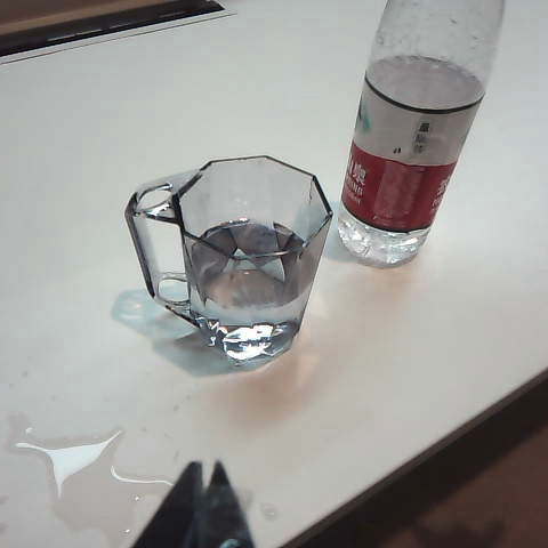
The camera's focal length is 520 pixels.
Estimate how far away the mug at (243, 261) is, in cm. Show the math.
Physical span ≈ 12.3 cm
Edges: (208, 162), (277, 356)
Apparent span = √((277 − 208)² + (356 − 162)²) = 206 px
Depth = focal length × physical span / apparent span = 520 × 12.3 / 206 = 31.0 cm
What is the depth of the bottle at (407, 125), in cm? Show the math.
Physical span ≈ 6.4 cm
Edges: (358, 113), (463, 139)
Apparent span = √((463 − 358)² + (139 − 113)²) = 108 px
Depth = focal length × physical span / apparent span = 520 × 6.4 / 108 = 30.8 cm
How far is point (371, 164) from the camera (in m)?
0.323
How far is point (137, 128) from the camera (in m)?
0.480
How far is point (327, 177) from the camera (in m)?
0.440
